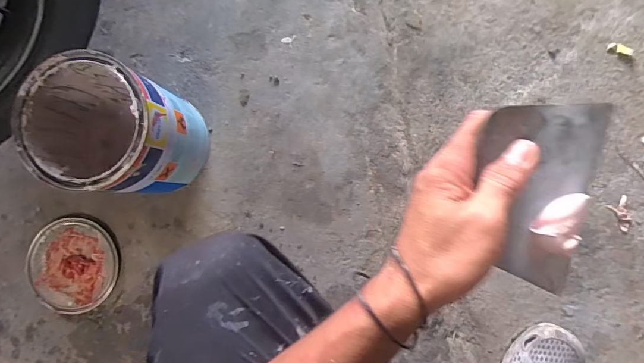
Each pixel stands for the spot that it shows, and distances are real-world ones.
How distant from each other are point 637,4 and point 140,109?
776mm

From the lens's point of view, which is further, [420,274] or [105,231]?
[105,231]

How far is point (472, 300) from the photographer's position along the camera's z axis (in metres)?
0.644

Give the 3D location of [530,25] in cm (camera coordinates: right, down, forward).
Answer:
(34.6, -25.9, 63.7)

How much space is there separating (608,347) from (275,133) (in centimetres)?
63.6

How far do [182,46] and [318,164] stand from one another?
12.00 inches

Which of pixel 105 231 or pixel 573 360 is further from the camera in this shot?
pixel 105 231

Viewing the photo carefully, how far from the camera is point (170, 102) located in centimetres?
51.3

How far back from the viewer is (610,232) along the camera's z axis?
62.0 centimetres

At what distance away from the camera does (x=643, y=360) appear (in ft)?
2.003

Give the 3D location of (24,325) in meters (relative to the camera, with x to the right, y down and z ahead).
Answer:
(-0.521, 0.252, 0.661)

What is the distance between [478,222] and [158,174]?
0.426 m

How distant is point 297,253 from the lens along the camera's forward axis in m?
0.620

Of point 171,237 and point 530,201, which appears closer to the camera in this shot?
point 530,201

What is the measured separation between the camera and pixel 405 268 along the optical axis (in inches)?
9.95

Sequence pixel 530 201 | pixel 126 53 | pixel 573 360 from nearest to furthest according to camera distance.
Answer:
pixel 530 201 < pixel 573 360 < pixel 126 53

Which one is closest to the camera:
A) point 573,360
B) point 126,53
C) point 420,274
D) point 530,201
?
point 420,274

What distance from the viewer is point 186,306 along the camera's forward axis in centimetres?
31.8

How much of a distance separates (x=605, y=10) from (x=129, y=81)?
0.733 m

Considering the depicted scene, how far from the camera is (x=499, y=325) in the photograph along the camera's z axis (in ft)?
2.099

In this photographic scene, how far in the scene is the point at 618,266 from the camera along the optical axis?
61.8 cm

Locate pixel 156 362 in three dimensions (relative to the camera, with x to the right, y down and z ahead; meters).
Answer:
(-0.141, 0.154, 0.325)

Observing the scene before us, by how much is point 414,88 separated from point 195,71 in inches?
14.73
